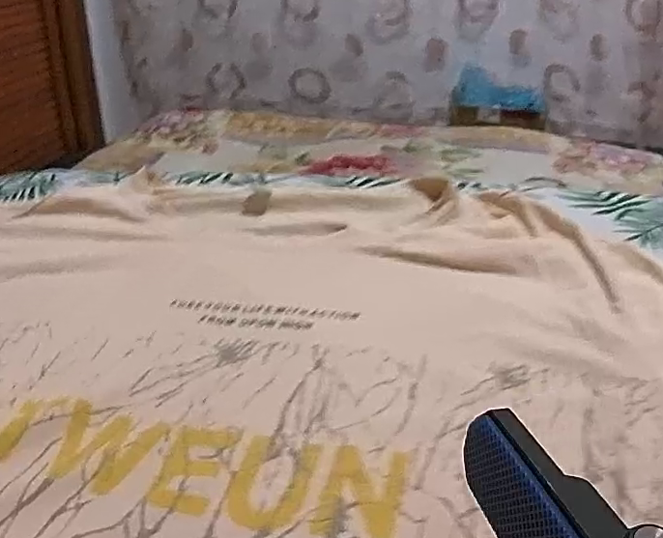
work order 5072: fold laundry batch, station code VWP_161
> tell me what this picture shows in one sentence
a peach t-shirt with yellow letters and grey branching lines is spread out on a bed with floral and leafy bedding, with a gripper finger at the lower right.
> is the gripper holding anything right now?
no, nothing can be seen held by the gripper.
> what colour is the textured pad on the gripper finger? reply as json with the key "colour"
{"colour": "blue"}
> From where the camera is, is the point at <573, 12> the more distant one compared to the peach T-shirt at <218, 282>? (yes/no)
Yes
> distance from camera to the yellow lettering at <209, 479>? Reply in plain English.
23.4 cm, roughly.
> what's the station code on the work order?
the station code is VWP_161.
